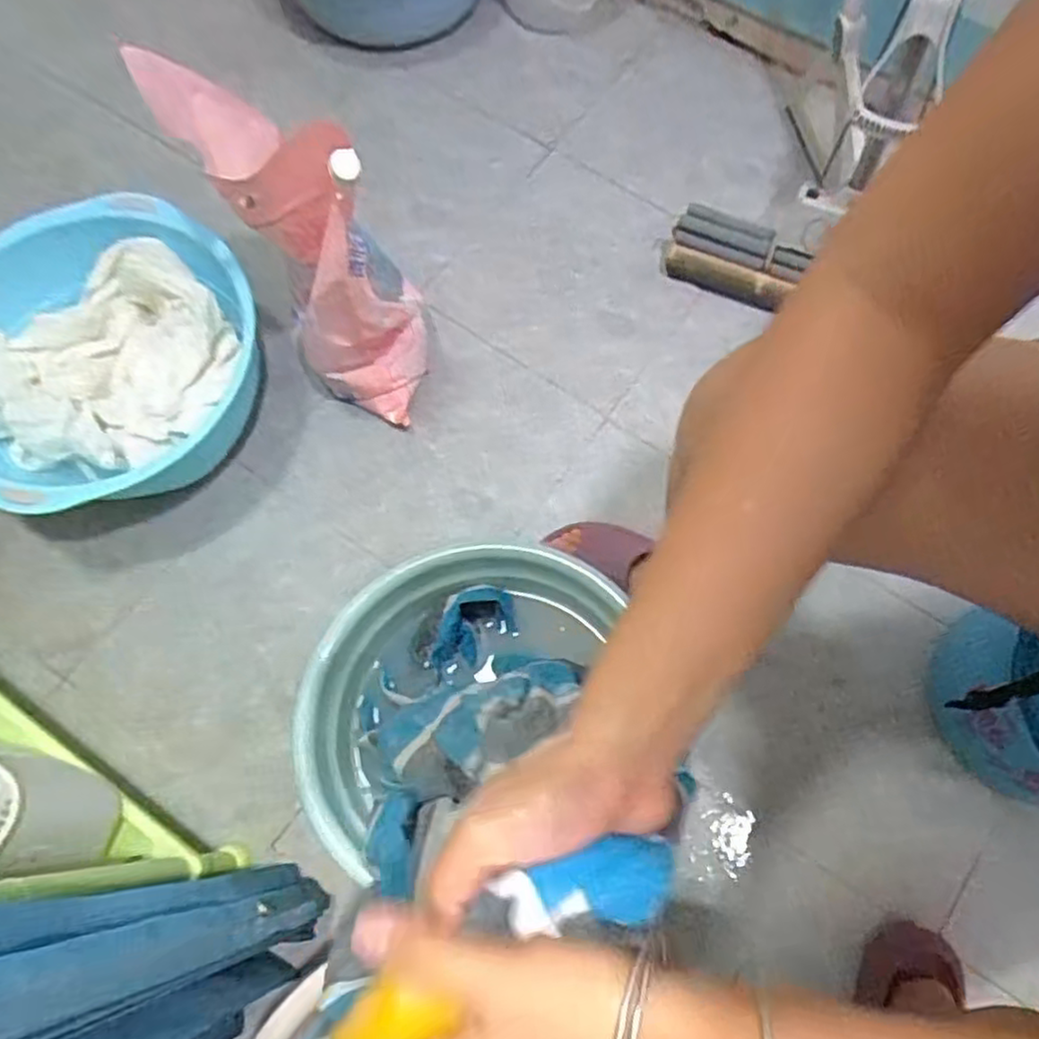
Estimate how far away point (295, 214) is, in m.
0.660
